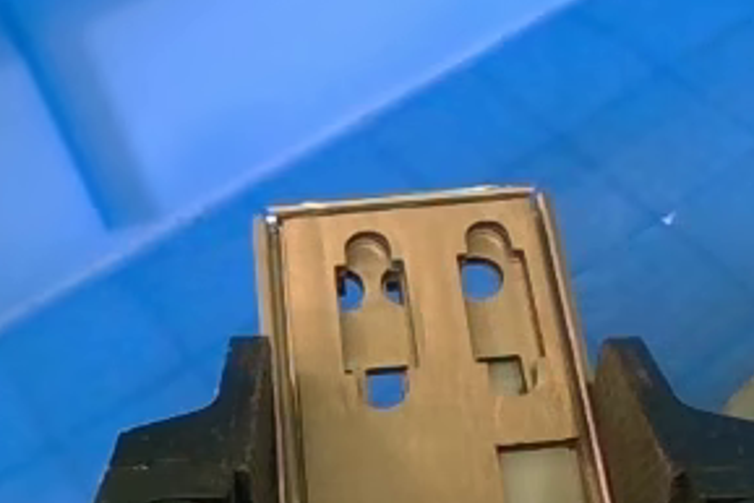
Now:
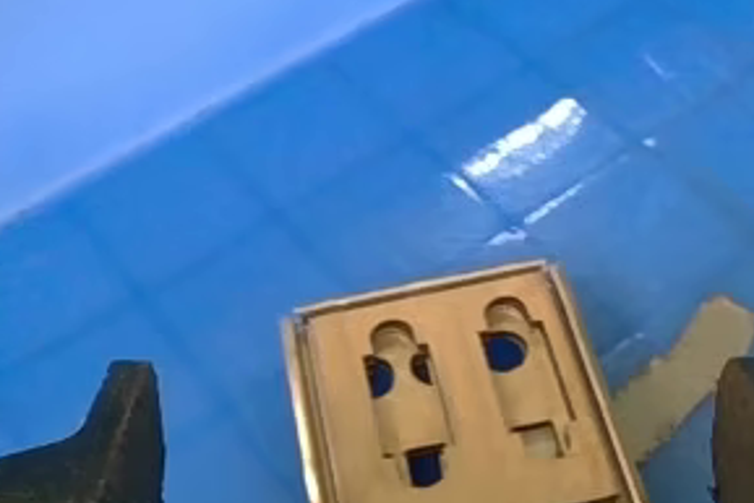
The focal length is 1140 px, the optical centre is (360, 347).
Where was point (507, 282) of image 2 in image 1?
moved
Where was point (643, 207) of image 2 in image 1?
out of view
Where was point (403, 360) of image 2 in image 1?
moved
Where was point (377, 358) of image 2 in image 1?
moved
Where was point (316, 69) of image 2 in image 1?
[465, 76]
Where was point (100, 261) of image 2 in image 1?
hidden
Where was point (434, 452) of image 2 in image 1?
moved
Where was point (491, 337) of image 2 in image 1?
moved
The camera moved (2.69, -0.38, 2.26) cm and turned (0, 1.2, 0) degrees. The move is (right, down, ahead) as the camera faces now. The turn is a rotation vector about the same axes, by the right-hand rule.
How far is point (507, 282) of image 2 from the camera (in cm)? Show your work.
In image 1: it moved, so can't triangulate
Depth by eye ≈ 18.3 cm
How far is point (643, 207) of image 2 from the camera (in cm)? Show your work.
In image 1: out of view, so can't triangulate
Depth by eye ≈ 20.1 cm
